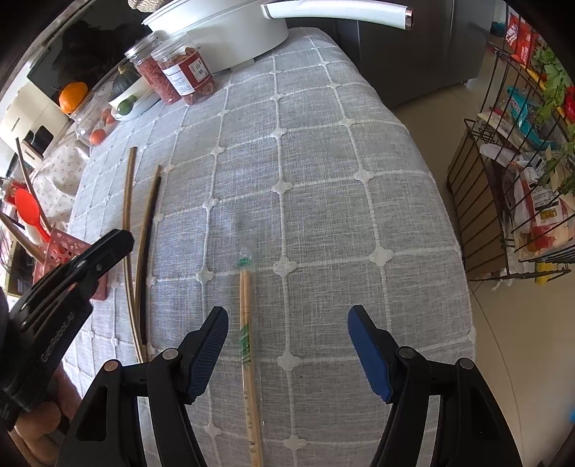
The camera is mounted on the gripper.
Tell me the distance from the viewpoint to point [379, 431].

4 in

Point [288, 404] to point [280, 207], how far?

6 in

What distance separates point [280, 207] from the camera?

7 in

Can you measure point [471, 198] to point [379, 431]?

17 in

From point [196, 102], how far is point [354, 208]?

11 in

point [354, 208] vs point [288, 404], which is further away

Point [354, 208]

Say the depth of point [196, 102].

10 in

